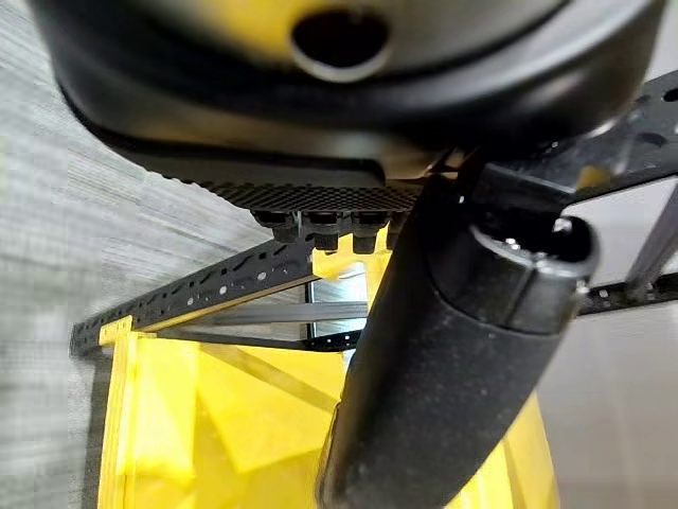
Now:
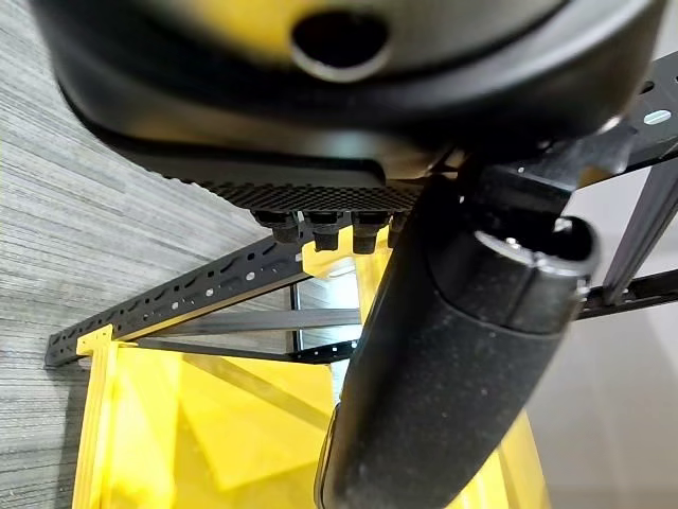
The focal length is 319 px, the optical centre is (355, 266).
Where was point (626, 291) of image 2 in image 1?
[651, 287]
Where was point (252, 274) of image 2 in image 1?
[264, 274]
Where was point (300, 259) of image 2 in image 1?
[311, 261]
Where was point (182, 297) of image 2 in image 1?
[197, 293]
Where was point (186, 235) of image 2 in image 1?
[202, 224]
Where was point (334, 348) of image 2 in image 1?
[346, 336]
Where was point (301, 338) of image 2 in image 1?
[315, 327]
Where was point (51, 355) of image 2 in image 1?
[75, 344]
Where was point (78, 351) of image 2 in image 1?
[101, 341]
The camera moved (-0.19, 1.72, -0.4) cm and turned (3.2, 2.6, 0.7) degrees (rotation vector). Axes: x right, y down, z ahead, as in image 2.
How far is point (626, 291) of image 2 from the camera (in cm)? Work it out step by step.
Same point in image 1: (651, 287)
Lens distortion: small
Without the rotation = (651, 287) rotated by (-3.2, -2.6, -0.7) degrees = (627, 300)
Parallax in y = 300 − 291 = 9 px, too small to triangulate
Depth ≈ 49.6 cm
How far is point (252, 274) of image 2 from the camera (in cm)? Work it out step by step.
Same point in image 1: (264, 274)
Lens distortion: small
Without the rotation = (264, 274) rotated by (-3.2, -2.6, -0.7) degrees = (248, 293)
Parallax in y = 293 − 274 = 19 px
Pixels from centre = 293 − 266 = 27 px
Depth = (focal length × move down − pixels from centre × move ahead) ÷ parallax = (319 × 1.72 − 27 × (-0.4)) ÷ 19 = (548.68 − (-10.8)) ÷ 19 = 559.48 ÷ 19 = 29.4 cm
